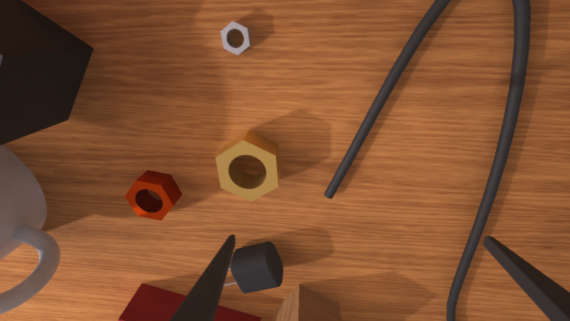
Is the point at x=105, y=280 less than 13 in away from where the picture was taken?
Yes
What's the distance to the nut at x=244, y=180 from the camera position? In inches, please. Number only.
6.3
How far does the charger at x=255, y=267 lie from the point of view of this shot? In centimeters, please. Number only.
17.2
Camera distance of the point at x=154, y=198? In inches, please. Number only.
7.1
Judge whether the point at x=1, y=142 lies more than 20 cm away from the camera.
No
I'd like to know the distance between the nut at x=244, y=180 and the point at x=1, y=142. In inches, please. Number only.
4.4
